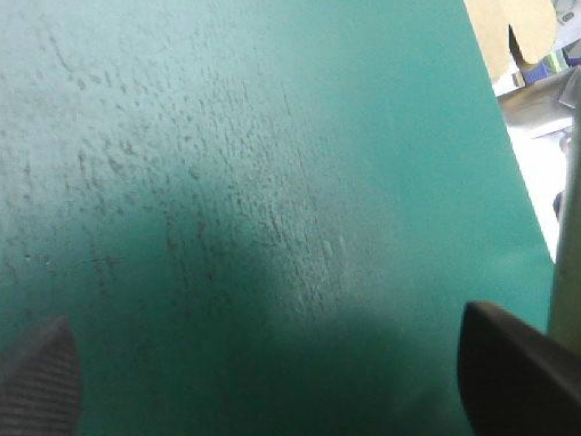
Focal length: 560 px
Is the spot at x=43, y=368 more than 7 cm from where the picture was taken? Yes
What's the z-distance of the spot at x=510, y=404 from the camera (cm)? 10.1 cm
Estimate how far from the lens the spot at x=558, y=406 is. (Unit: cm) 8.7 cm
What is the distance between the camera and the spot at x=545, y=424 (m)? 0.091 m
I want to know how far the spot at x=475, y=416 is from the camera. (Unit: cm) 11.5 cm
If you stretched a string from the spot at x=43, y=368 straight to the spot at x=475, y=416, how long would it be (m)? 0.083 m
